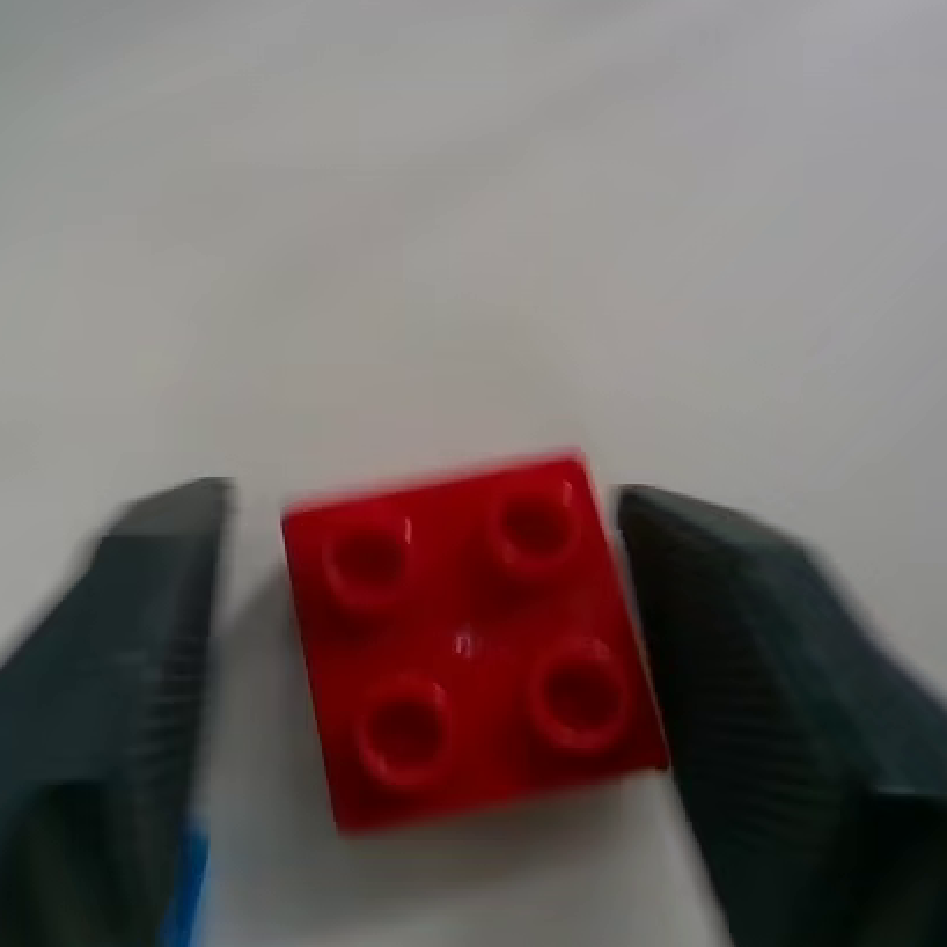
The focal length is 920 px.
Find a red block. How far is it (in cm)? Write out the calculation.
Location: (473, 640)
Opposite edges: (438, 477), (503, 804)
Size in pixels = √((503 − 438)² + (804 − 477)²) = 333 px
Physical size ≈ 3.3 cm
Distance from the camera = focal length × physical size ÷ size in pixels = 920 × 3.3 ÷ 333 = 9.1 cm
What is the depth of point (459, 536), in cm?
9.6
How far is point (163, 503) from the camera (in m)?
0.10
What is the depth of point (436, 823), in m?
0.10
